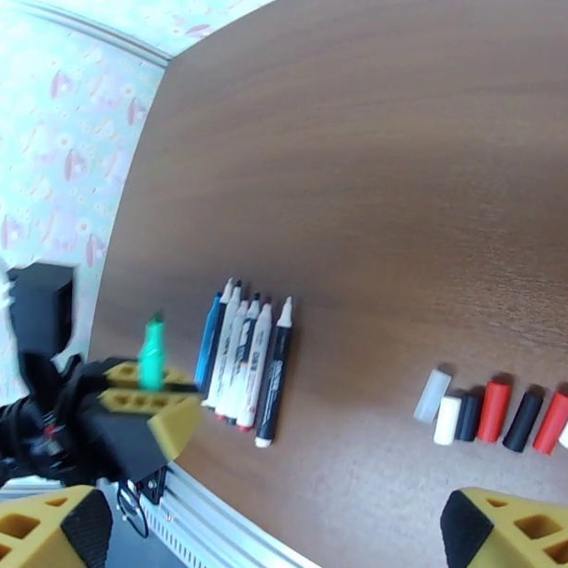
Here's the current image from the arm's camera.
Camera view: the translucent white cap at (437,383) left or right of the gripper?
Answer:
right
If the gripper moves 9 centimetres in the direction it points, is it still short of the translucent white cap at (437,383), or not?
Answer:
yes
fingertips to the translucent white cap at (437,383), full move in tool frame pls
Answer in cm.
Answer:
10.3 to the right, 7.6 down and 14.9 forward
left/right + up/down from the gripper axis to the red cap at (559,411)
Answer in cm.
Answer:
16.7 to the right and 5.7 down
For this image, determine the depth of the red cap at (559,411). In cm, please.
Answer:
19.3
